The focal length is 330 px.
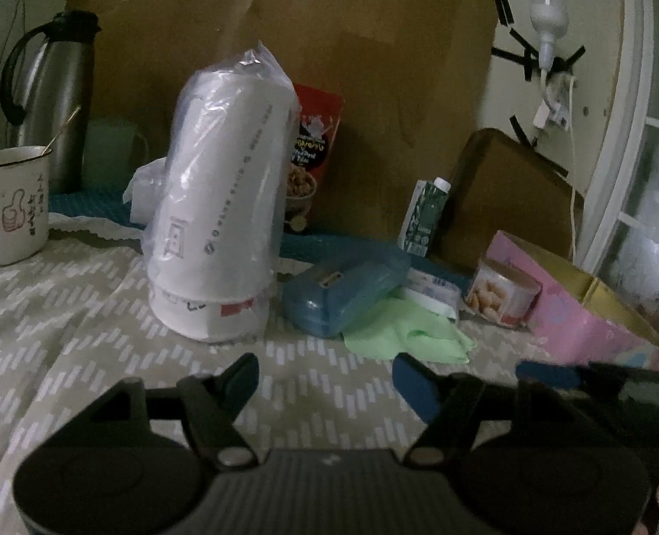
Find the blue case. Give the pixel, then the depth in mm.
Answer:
(344, 293), 227 mm

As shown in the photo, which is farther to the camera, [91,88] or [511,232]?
[511,232]

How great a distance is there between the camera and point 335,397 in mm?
171

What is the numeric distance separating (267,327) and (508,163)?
1.751ft

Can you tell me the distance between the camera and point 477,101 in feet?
1.545

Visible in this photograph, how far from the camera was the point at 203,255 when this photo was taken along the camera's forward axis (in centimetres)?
16.3

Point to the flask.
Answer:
[62,101]

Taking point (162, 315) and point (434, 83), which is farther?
point (434, 83)

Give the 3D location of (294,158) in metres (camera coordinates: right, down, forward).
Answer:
(-0.042, -0.131, 0.373)

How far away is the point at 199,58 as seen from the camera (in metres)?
0.373

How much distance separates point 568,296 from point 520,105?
41.0 centimetres

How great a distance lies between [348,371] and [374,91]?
1.389 ft

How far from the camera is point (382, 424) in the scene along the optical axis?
6.33 inches

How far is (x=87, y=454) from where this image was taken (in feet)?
0.149

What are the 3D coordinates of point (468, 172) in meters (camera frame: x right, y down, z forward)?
(0.244, -0.171, 0.519)

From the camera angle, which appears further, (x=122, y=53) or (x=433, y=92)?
(x=433, y=92)

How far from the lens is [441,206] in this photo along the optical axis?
480 millimetres

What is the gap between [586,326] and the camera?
255 millimetres

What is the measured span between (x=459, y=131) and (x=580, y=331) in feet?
1.246
